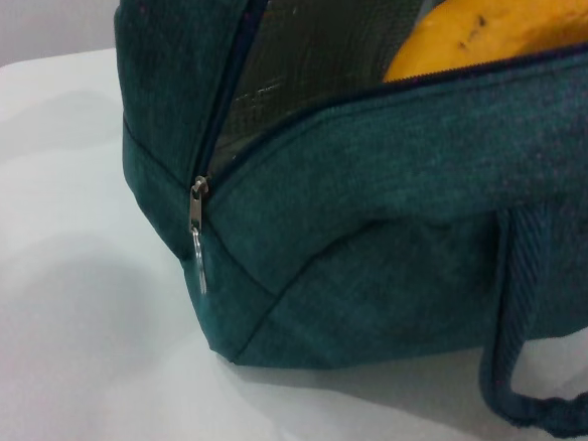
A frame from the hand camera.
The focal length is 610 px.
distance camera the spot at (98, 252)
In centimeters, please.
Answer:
About 40.2 centimeters.
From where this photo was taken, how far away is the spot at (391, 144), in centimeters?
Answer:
About 17.3 centimeters.
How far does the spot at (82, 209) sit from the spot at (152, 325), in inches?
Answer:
About 5.5 inches.
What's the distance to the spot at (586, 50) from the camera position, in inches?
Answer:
About 6.3 inches.
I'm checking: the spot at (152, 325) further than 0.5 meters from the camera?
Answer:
Nope.
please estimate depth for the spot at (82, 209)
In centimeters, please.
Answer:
About 44.3 centimeters.
